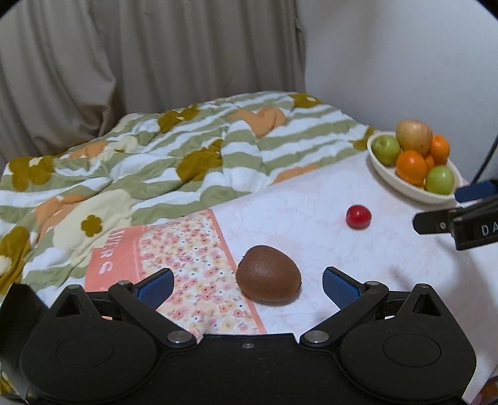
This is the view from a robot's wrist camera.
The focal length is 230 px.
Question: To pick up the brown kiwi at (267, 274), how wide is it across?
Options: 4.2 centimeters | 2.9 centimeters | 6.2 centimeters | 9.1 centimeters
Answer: 6.2 centimeters

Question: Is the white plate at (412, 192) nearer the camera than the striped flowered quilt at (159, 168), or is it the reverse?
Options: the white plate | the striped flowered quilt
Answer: the white plate

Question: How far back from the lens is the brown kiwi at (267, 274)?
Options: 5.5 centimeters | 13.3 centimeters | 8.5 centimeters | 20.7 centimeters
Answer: 20.7 centimeters

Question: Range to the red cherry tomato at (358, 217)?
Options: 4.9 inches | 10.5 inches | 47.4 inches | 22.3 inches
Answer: 10.5 inches

